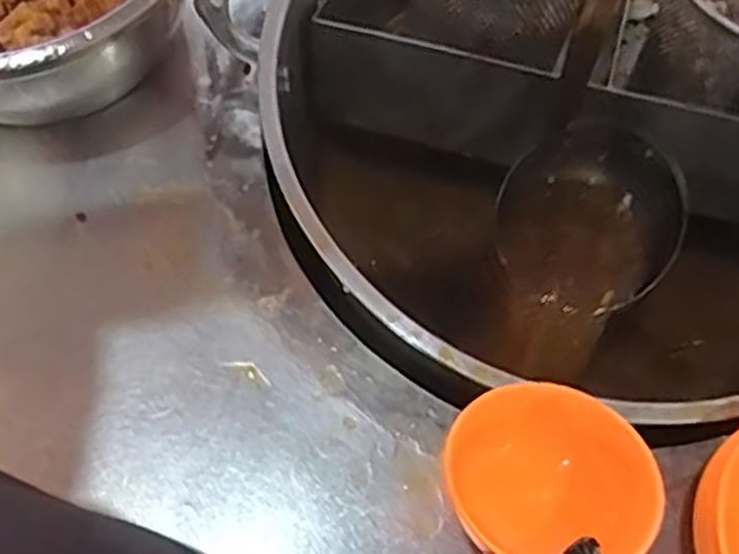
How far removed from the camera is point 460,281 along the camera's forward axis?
28.95 inches

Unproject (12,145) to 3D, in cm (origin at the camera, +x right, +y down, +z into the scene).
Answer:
(-25.3, -9.2, 56.0)

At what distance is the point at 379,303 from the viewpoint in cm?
49.4

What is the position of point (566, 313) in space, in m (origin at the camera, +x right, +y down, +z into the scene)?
(0.140, 0.028, 0.584)

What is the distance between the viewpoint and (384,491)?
1.585ft

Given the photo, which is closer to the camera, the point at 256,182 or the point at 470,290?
the point at 256,182

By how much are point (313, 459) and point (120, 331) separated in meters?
0.15

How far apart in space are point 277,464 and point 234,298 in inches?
4.60

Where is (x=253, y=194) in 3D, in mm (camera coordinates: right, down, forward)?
(-82, -56, 561)

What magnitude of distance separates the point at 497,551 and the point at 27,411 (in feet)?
0.98

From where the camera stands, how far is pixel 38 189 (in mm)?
548

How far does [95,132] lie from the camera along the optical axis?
575mm

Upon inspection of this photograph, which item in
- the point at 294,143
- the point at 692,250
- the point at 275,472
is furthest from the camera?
the point at 294,143

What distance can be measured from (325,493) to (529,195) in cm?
26.9

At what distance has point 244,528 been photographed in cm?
46.3

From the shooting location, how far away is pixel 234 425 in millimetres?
488

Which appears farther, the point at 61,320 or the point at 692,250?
the point at 692,250

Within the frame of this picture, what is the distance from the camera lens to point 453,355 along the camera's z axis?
477mm

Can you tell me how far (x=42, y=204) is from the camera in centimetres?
54.3

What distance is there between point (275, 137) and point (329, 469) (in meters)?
0.22

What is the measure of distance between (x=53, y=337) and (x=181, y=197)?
130mm

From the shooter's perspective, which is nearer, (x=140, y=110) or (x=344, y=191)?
(x=140, y=110)

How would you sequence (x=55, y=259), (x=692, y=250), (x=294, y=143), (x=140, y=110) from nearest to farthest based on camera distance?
(x=55, y=259) → (x=140, y=110) → (x=692, y=250) → (x=294, y=143)
